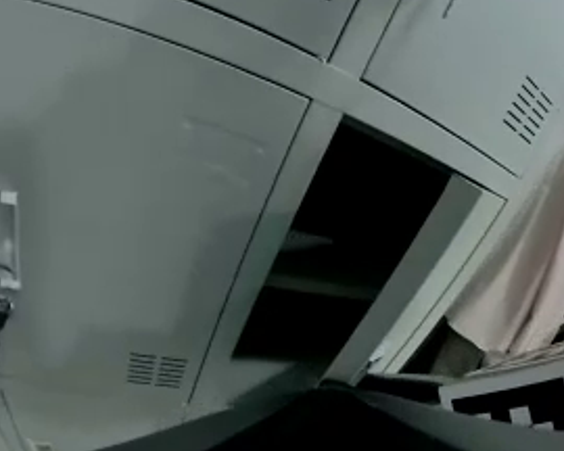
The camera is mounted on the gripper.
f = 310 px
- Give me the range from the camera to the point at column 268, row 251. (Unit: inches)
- I'd say 12.1 in.
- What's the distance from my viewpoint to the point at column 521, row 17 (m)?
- That's 0.226 m.
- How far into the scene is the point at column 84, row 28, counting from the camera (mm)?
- About 188 mm from the camera.
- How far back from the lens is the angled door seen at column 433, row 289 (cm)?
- Close to 39.3 cm.
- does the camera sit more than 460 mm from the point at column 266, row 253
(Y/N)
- N.
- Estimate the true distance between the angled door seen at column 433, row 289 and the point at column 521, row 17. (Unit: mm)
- Around 345 mm.
